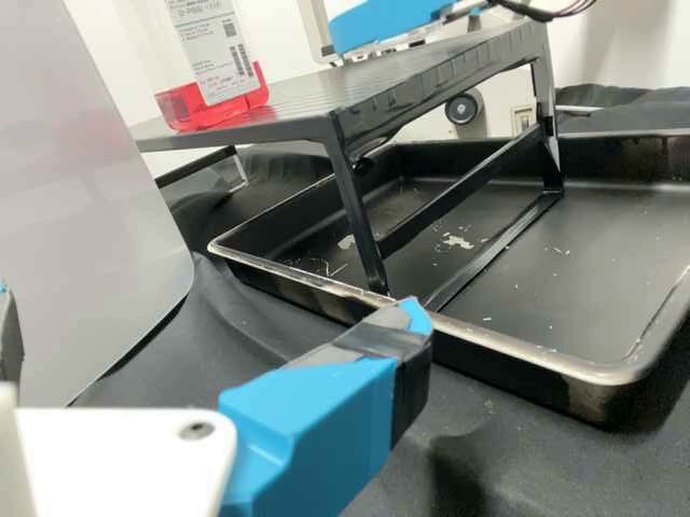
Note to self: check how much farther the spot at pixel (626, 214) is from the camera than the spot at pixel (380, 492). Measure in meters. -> 0.148
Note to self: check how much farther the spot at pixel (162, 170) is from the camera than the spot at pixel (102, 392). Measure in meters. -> 0.420
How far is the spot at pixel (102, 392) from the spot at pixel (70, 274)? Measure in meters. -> 0.091
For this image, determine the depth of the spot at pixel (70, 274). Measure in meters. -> 0.360
